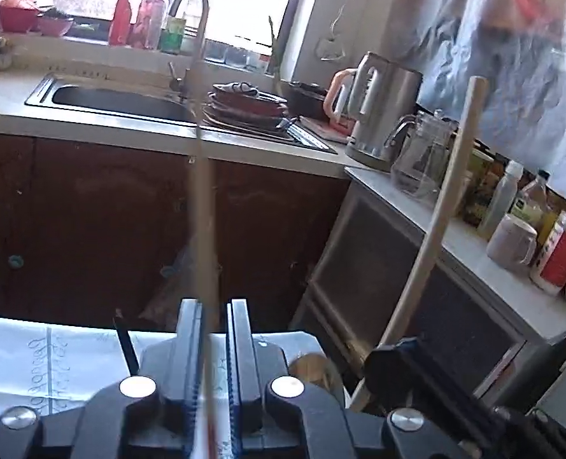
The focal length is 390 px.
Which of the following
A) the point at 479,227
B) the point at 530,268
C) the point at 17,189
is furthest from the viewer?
the point at 479,227

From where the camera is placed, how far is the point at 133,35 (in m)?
1.036

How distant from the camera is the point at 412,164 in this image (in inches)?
35.68

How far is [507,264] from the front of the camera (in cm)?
68.3

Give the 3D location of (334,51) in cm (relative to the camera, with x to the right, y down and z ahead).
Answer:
(19.7, -61.2, 126.1)

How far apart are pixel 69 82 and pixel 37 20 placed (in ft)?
0.823

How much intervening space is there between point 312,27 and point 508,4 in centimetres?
66.6

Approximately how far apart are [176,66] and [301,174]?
22.25 inches

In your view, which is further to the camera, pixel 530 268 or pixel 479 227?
pixel 479 227

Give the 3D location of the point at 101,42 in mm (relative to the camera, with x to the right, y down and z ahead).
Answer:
(-525, -558, 976)

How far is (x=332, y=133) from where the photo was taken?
115.6cm

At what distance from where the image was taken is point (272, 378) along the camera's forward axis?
0.088m

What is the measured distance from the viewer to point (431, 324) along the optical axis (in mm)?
673

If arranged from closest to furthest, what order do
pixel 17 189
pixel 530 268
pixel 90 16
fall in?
1. pixel 17 189
2. pixel 530 268
3. pixel 90 16

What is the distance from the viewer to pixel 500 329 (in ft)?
1.804

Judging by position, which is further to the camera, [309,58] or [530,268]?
[309,58]

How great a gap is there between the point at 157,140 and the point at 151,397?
66.2 cm

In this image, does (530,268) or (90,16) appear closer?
(530,268)

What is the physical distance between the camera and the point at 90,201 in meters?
0.665

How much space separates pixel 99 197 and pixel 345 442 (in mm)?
705

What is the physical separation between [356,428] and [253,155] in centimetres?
73.4

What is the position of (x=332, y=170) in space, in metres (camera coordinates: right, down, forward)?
(0.114, -0.135, 0.891)

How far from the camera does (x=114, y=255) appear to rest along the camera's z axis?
0.744m
